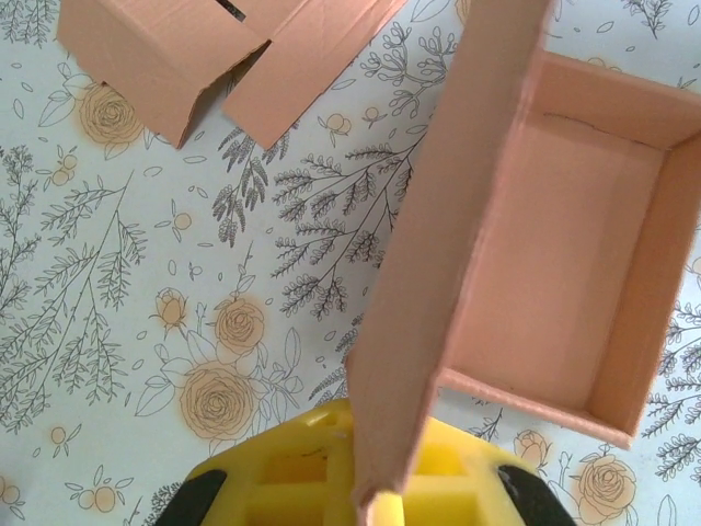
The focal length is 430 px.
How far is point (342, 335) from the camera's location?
222 millimetres

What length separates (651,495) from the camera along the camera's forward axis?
20.6 centimetres

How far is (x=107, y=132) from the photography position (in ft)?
0.789

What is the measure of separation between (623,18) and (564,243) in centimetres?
12.9

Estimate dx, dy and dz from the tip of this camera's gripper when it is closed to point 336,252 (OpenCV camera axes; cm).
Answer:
(-1.1, -4.0, 13.2)

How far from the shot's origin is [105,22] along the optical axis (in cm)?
22.0

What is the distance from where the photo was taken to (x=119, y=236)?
9.24 inches

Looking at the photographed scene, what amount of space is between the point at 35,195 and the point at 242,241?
4.90 inches

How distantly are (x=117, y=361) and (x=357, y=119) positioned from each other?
184 millimetres

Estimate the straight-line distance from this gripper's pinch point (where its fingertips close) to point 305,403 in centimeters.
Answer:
13.5

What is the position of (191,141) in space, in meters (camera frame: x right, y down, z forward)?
(-0.091, -0.068, 0.237)

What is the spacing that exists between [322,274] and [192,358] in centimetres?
8.3

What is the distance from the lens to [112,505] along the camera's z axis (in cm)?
22.2

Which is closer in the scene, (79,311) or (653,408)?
(653,408)

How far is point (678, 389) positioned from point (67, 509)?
1.049 feet

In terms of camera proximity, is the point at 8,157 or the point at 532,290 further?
the point at 8,157

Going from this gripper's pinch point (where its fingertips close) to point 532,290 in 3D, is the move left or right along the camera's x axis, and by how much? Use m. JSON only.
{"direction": "right", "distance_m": 0.088}

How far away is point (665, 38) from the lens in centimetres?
22.5

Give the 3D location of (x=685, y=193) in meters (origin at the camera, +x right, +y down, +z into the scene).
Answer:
(0.153, -0.032, 0.195)

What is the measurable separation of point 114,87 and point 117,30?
0.104ft

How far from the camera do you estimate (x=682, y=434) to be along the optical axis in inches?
8.16

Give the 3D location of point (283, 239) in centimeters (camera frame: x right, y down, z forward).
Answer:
(-3.8, -1.3, 22.9)

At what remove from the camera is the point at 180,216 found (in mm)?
233

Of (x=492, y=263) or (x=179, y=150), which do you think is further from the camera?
(x=179, y=150)

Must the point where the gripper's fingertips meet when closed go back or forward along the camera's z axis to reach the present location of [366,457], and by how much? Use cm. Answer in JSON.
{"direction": "back", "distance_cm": 3.0}
